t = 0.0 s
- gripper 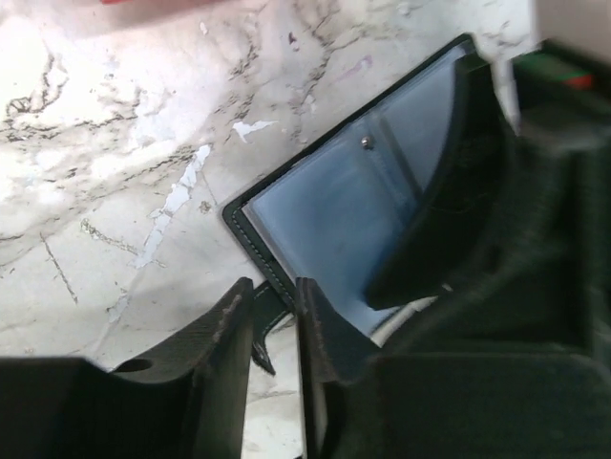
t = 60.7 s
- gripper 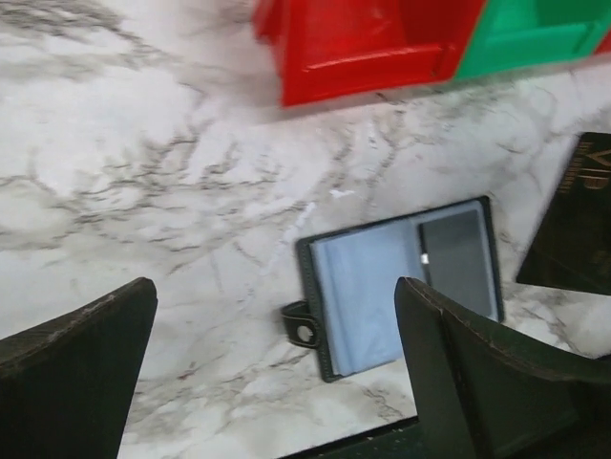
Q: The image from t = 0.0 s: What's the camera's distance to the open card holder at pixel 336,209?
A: Maybe 8.0 inches.
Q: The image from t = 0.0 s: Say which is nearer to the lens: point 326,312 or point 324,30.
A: It's point 326,312.
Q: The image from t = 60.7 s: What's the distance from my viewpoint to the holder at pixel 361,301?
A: Around 11.3 inches.
